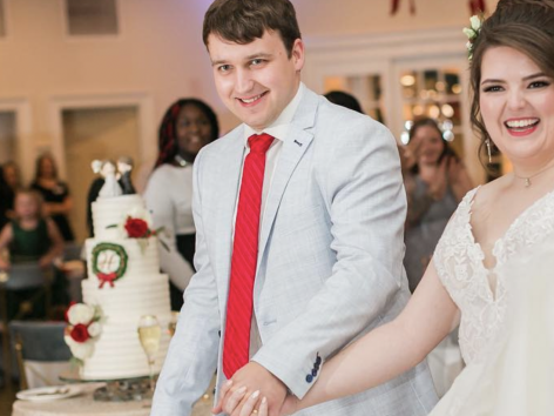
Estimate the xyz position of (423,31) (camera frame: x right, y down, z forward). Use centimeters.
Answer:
(152, -184, 1365)

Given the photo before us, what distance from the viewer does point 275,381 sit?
2.36 metres

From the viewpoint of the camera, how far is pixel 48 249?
9.71 m

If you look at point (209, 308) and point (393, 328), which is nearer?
point (393, 328)

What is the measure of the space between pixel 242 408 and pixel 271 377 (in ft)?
0.27

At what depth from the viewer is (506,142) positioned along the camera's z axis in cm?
223

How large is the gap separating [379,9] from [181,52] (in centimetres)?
212

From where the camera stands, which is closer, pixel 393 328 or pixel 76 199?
pixel 393 328

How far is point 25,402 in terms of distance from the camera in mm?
4116

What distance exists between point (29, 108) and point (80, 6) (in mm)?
1185

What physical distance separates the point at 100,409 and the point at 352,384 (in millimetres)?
1654

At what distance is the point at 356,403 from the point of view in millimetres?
2640

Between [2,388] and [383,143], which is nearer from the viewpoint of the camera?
[383,143]

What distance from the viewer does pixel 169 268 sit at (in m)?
5.29

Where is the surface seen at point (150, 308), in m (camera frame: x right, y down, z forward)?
(-0.40, 0.32, 4.21)

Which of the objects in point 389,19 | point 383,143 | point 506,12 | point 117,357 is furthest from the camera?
point 389,19

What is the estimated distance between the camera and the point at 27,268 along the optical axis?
30.5 feet

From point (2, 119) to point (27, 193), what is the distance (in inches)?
160

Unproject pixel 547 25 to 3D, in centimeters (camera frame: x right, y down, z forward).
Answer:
(46, -31, 221)

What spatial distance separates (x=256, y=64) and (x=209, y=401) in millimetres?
1570

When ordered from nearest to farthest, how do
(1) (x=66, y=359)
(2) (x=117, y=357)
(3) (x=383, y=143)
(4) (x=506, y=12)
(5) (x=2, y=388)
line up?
(4) (x=506, y=12)
(3) (x=383, y=143)
(2) (x=117, y=357)
(1) (x=66, y=359)
(5) (x=2, y=388)

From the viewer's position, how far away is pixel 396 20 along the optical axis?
13.7 m

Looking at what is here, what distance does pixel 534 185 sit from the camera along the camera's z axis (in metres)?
2.31
